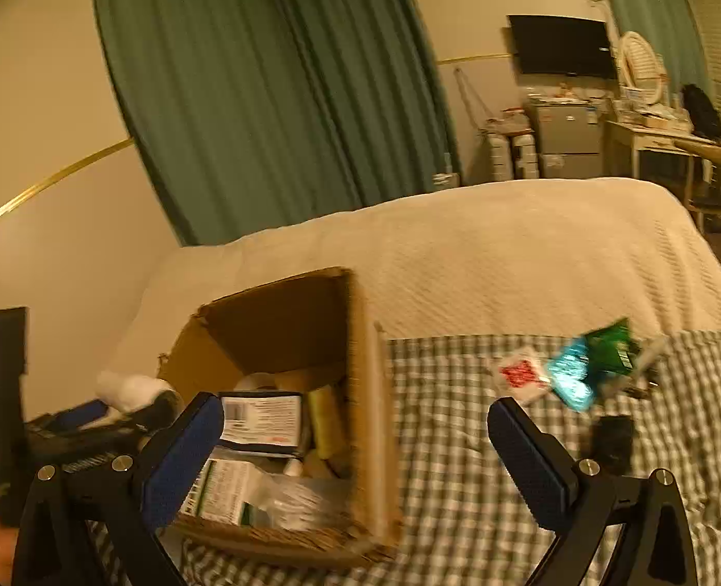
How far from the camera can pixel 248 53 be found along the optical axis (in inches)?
52.64

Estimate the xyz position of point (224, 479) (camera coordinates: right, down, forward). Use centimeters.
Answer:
(-12.1, 16.5, 23.1)

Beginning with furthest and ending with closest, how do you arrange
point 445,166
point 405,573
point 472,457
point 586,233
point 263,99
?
point 445,166 → point 263,99 → point 586,233 → point 472,457 → point 405,573

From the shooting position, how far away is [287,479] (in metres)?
0.232

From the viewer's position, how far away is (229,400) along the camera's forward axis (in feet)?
1.144

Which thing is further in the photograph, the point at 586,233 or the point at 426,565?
the point at 586,233

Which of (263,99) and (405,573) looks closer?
(405,573)

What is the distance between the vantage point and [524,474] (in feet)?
0.253

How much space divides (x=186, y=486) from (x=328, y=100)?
2.438 metres

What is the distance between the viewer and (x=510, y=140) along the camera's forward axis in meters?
1.498

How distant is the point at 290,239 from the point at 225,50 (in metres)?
1.327

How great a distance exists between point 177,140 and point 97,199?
0.455 m

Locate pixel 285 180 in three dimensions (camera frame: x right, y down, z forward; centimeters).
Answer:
(-40.9, -62.5, 165.5)

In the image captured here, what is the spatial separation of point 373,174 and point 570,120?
58.34 inches

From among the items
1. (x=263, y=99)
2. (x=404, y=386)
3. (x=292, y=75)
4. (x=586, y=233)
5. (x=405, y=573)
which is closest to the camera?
(x=405, y=573)

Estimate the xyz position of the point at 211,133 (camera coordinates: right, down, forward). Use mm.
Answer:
(-642, -700, 1153)

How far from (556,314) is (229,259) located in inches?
27.79

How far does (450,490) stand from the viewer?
0.252 m

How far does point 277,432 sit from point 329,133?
2.251m

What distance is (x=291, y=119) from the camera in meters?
1.759

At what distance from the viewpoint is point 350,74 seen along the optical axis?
1875mm

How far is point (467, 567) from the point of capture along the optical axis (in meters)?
0.183

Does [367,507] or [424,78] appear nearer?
[367,507]
